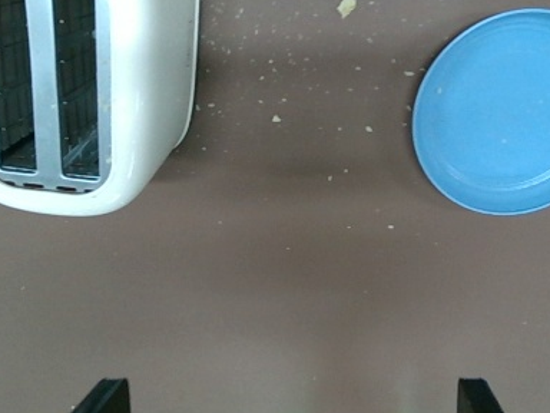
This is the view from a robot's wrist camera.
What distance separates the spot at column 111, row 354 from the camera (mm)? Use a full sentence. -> From the lens, the spot at column 111, row 354 is about 665 mm away.
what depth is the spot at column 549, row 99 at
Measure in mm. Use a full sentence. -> In camera coordinates, the spot at column 549, row 99 has a depth of 497 mm.
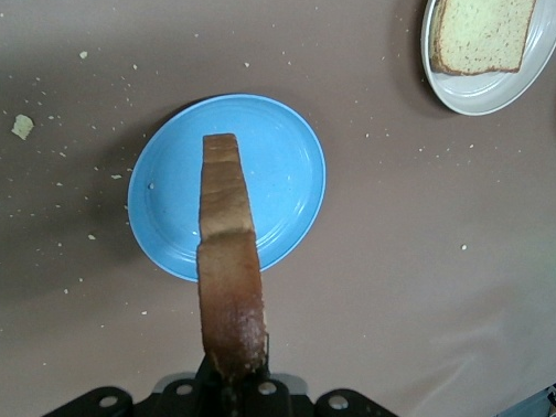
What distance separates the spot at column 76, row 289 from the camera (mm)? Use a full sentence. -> From the lens, the spot at column 76, row 289 is about 412 mm away.
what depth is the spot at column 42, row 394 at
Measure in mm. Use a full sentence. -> In camera coordinates, the spot at column 42, row 394 has a depth of 450 mm.
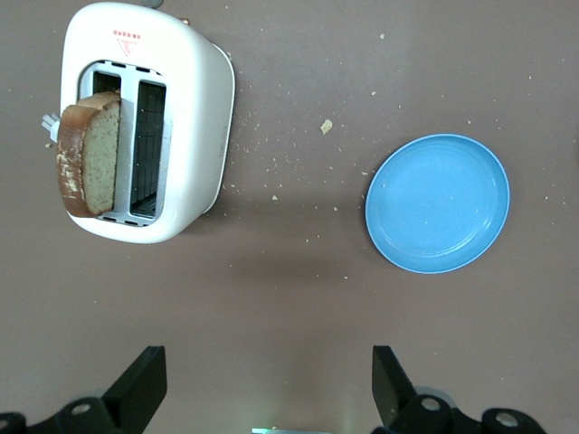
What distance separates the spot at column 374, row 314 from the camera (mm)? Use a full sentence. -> From the lens, the spot at column 374, row 314 is about 554 mm away.
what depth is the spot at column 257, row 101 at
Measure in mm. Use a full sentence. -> In camera coordinates, the spot at column 257, row 101 has a depth of 469 mm.
